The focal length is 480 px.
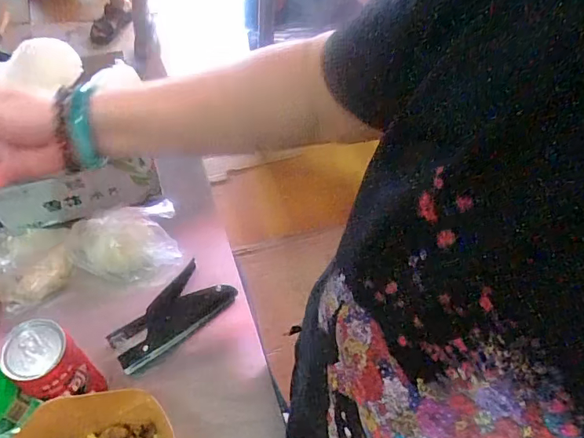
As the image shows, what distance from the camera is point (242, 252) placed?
151.6 centimetres

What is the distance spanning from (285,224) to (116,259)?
0.950 meters

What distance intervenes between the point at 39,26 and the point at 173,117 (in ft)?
8.036

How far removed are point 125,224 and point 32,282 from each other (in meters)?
0.132

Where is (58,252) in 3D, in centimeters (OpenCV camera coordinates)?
(-29.4, 4.2, 60.2)

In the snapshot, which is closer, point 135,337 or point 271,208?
point 135,337

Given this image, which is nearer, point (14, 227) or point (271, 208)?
point (14, 227)

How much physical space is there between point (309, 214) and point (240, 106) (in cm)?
111.2

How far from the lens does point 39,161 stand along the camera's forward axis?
381 mm

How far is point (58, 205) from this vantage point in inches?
24.60

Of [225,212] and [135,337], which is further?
[225,212]

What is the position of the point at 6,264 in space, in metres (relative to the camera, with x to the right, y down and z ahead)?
(-0.346, 0.055, 0.579)

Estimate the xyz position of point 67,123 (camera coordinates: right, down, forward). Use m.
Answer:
(-0.172, -0.073, 0.367)

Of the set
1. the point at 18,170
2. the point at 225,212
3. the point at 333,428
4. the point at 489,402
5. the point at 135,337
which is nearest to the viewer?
the point at 489,402

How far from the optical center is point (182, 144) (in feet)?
1.461

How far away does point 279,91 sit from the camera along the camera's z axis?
43.8cm

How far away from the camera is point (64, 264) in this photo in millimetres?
590

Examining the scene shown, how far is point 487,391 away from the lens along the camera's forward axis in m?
0.227

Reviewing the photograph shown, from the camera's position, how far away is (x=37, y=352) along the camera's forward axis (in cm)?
41.1

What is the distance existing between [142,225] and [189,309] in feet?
0.399

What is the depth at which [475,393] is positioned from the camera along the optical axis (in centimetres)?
23.0

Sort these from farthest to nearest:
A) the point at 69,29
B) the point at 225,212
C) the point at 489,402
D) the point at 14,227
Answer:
the point at 69,29
the point at 225,212
the point at 14,227
the point at 489,402

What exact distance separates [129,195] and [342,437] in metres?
0.457
